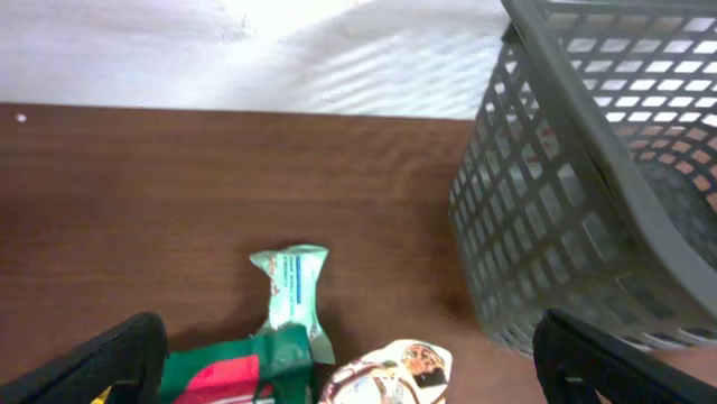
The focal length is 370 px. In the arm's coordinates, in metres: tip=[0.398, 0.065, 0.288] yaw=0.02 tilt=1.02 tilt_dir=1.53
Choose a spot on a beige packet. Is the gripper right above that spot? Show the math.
Beige packet: pixel (387, 376)
Where the gripper would land: (324, 403)
Error right in the image ≈ 0.048 m
Error up in the image ≈ 0.016 m
Image right, in the arm's axes = (cos(yaw), sin(yaw)) = (cos(0.02), sin(0.02)) = (1.000, 0.020)
Image up, in the arm's axes = (-sin(yaw), cos(yaw)) = (-0.020, 1.000)
Move = error right * image right + error up * image up = 0.048 * (1.000, 0.020) + 0.016 * (-0.020, 1.000) = (0.048, 0.017) m
New position = tip + move = (0.398, 0.065) + (0.048, 0.017) = (0.446, 0.082) m
Distance to move = sqrt(0.048^2 + 0.017^2) = 0.051 m
Lined up (within 0.02 m)? 0.051 >= 0.02, so no
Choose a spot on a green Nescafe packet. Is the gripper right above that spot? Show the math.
Green Nescafe packet: pixel (235, 376)
Where the gripper would land: (324, 403)
Error right in the image ≈ -0.080 m
Error up in the image ≈ 0.017 m
Image right, in the arm's axes = (cos(yaw), sin(yaw)) = (cos(0.02), sin(0.02)) = (1.000, 0.020)
Image up, in the arm's axes = (-sin(yaw), cos(yaw)) = (-0.020, 1.000)
Move = error right * image right + error up * image up = -0.080 * (1.000, 0.020) + 0.017 * (-0.020, 1.000) = (-0.080, 0.015) m
New position = tip + move = (0.398, 0.065) + (-0.080, 0.015) = (0.318, 0.080) m
Distance to move = sqrt((-0.080)^2 + 0.015^2) = 0.081 m
Lined up (within 0.02 m)? 0.081 >= 0.02, so no
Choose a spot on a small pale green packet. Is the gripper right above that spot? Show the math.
Small pale green packet: pixel (291, 286)
Where the gripper would land: (324, 403)
Error right in the image ≈ -0.040 m
Error up in the image ≈ 0.098 m
Image right, in the arm's axes = (cos(yaw), sin(yaw)) = (cos(0.02), sin(0.02)) = (1.000, 0.020)
Image up, in the arm's axes = (-sin(yaw), cos(yaw)) = (-0.020, 1.000)
Move = error right * image right + error up * image up = -0.040 * (1.000, 0.020) + 0.098 * (-0.020, 1.000) = (-0.042, 0.097) m
New position = tip + move = (0.398, 0.065) + (-0.042, 0.097) = (0.356, 0.162) m
Distance to move = sqrt((-0.042)^2 + 0.097^2) = 0.106 m
Lined up (within 0.02 m)? 0.106 >= 0.02, so no
